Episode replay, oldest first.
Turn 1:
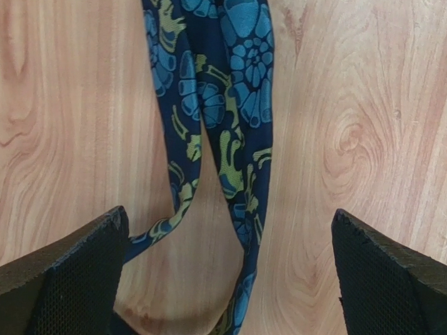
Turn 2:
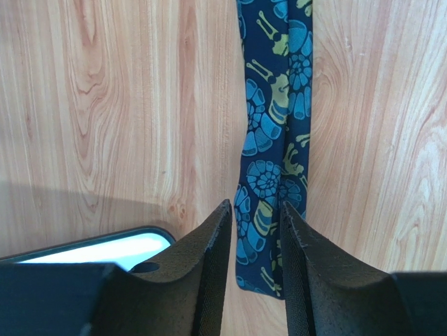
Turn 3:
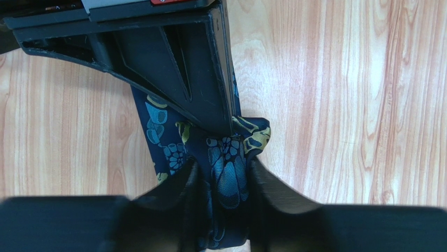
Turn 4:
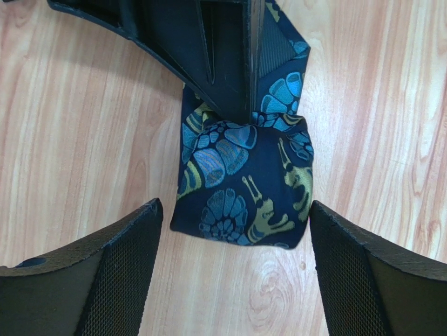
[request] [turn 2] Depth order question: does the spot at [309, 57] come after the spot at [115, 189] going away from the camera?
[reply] No
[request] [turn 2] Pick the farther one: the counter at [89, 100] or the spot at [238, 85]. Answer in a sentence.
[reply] Looking at the counter at [89, 100] and the spot at [238, 85], the one further back is the counter at [89, 100].
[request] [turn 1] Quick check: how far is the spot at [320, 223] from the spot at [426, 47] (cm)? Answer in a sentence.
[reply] Measured in 3D, the distance from the spot at [320, 223] to the spot at [426, 47] is 10.4cm.
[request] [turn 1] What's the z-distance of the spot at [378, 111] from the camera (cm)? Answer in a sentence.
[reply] The z-distance from the camera to the spot at [378, 111] is 20.6cm.
